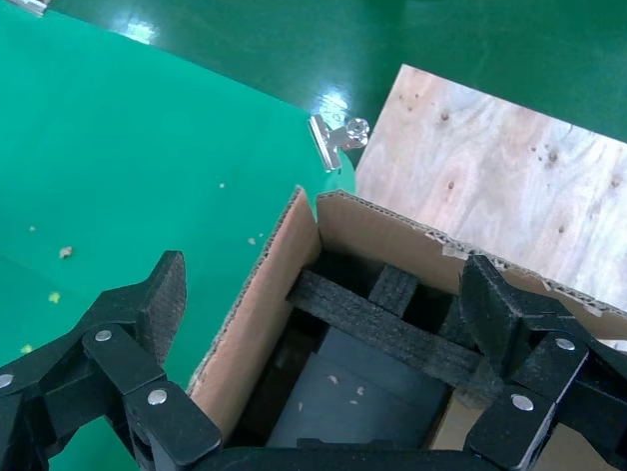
Please tell me the depth of point [57, 168] as seen from the camera. (Unit: metres) 0.560 metres
Is the separation between point [29, 119] and the camera under 0.3 metres? nope
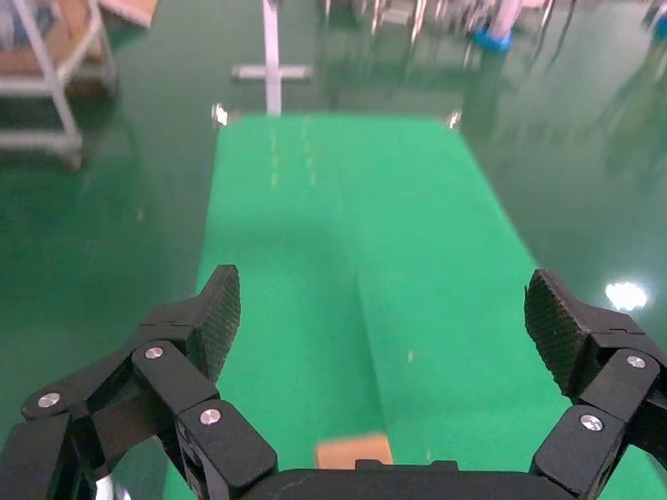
Please tell me the depth of point [601, 283] as seen from the camera. (Unit: metres) 1.665 metres
Is the separation between point [68, 235] and the camera under 1 metre? nope
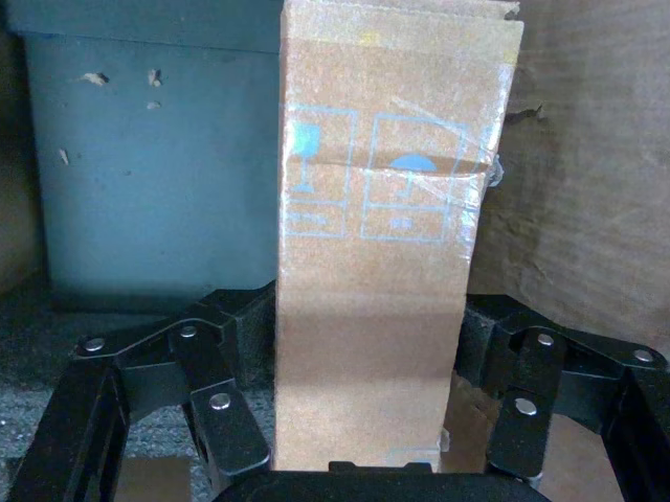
Please tell me the depth of point [113, 43] as seen from the camera. (Unit: metres) 0.255 metres
Is the separation between point [341, 195] and the camera under 0.29 metres? yep
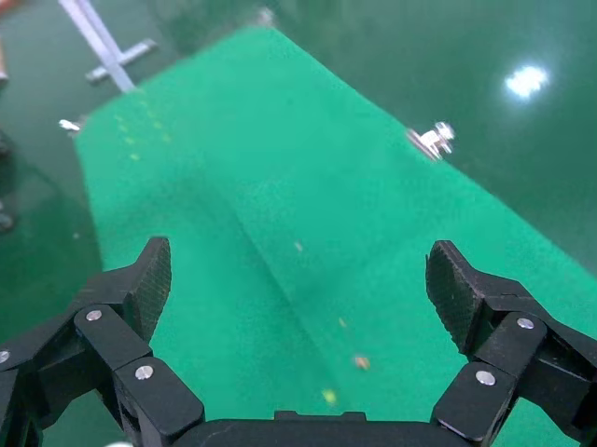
Please tell me the depth of point [497, 89] as seen from the camera. (Unit: metres) 1.480 metres
Is the separation between point [453, 64] and the camera under 3.5 metres? yep
